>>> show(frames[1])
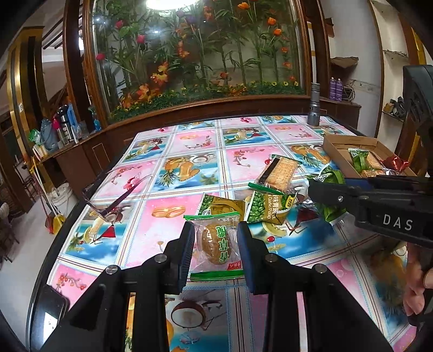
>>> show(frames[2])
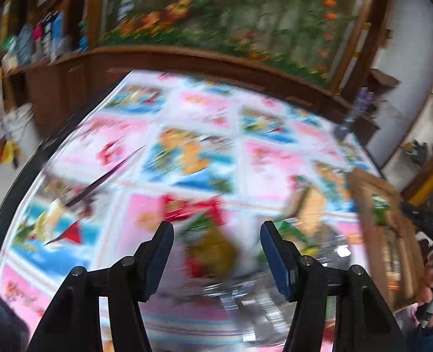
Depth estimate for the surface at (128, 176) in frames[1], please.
34.8 cm
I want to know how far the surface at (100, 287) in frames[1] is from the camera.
4.9 cm
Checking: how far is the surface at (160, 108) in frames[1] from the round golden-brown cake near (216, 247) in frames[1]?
130.1 cm
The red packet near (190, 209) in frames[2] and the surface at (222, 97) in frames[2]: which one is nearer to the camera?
the red packet near (190, 209) in frames[2]
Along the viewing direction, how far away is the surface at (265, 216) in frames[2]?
22.3 cm
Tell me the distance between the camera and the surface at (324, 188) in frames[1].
11.8 cm
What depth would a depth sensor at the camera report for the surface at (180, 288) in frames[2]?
14.5 cm
